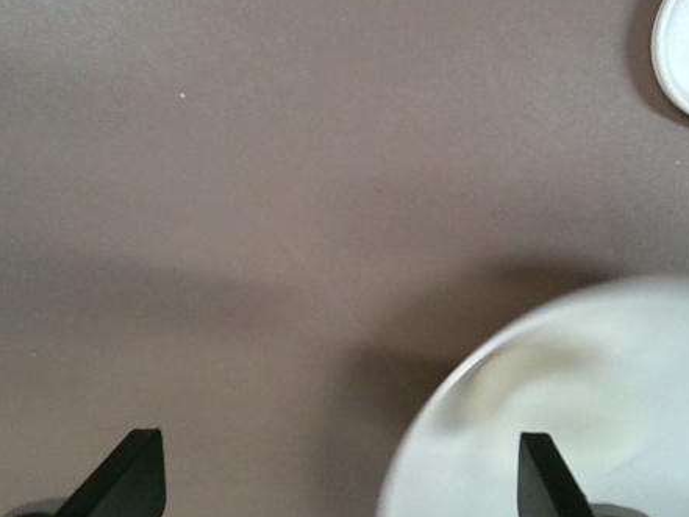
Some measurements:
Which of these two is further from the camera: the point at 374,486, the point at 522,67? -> point at 374,486
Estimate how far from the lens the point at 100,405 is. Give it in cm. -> 27.5
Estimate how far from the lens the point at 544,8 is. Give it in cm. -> 23.5
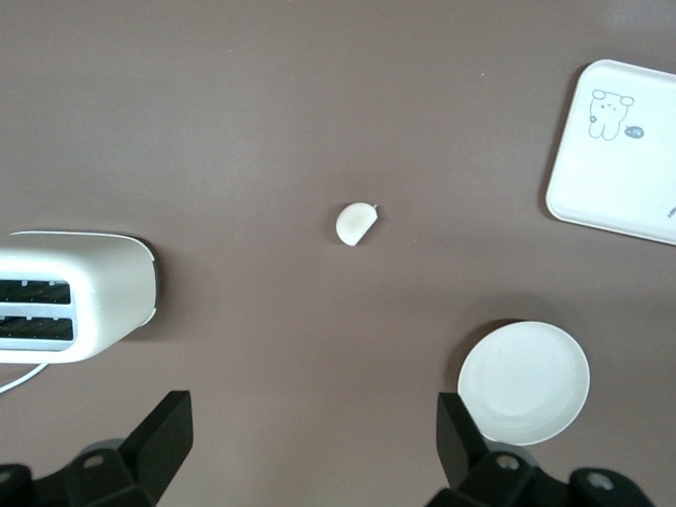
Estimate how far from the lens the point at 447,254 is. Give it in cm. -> 60.5
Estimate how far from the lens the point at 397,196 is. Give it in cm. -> 59.2
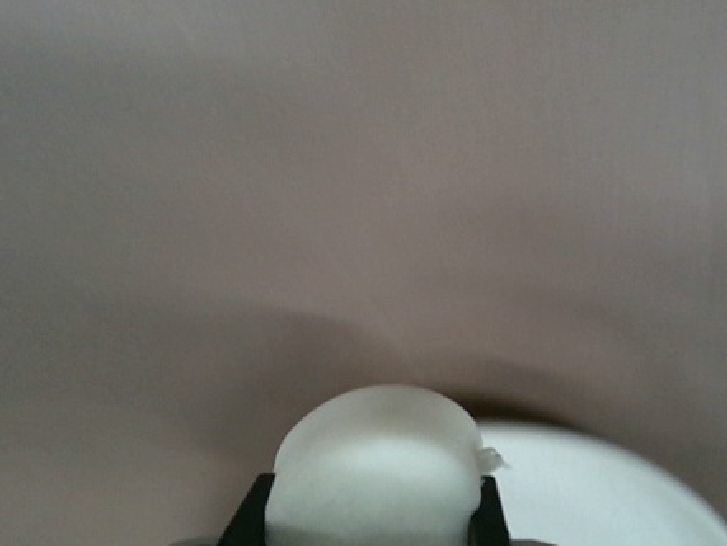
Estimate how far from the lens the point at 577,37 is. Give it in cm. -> 18.1
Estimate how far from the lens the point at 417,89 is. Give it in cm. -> 19.0
